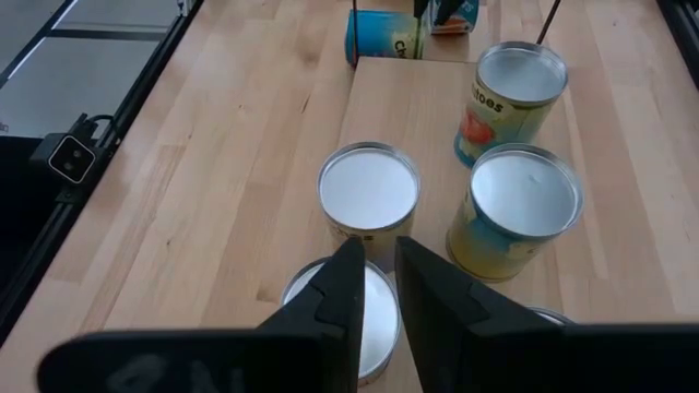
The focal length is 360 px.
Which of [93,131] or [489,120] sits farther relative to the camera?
[93,131]

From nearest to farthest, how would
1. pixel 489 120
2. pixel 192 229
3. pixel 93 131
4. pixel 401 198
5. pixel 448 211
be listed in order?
pixel 401 198 < pixel 489 120 < pixel 448 211 < pixel 192 229 < pixel 93 131

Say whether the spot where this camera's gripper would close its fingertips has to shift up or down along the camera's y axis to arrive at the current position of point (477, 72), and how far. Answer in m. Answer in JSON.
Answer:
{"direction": "up", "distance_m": 0.115}

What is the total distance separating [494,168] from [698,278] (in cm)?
24.5

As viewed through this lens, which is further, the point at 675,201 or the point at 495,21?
the point at 495,21

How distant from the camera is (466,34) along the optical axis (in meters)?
0.51

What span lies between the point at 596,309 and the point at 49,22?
2763 millimetres

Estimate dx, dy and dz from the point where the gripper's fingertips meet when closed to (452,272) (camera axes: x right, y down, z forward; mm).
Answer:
(13, -2, -31)

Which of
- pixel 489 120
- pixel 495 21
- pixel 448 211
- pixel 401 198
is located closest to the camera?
pixel 401 198

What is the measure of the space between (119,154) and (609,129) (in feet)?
1.94

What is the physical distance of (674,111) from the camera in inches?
16.31

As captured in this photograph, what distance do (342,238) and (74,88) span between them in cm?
206.0

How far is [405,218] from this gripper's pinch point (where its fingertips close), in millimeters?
114

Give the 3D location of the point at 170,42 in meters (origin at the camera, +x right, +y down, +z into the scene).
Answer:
(-0.274, -0.239, 0.541)

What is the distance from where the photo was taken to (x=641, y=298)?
1.003ft

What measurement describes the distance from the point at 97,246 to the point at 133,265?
5.4 cm

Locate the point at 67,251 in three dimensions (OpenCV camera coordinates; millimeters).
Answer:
(-302, 59, 376)

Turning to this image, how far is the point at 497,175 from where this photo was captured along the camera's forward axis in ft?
0.76

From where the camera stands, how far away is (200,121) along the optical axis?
458mm

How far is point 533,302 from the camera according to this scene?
31.1 centimetres

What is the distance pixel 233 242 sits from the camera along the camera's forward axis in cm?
36.6

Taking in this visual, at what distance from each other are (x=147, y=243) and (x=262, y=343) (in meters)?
0.40

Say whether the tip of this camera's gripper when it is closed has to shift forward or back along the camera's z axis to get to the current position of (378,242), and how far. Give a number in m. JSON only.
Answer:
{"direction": "forward", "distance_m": 0.115}

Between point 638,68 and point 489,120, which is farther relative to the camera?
point 638,68

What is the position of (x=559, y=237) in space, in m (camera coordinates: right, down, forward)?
(0.206, 0.039, 0.342)

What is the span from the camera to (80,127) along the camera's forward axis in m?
0.41

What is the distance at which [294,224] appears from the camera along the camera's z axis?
0.37 m
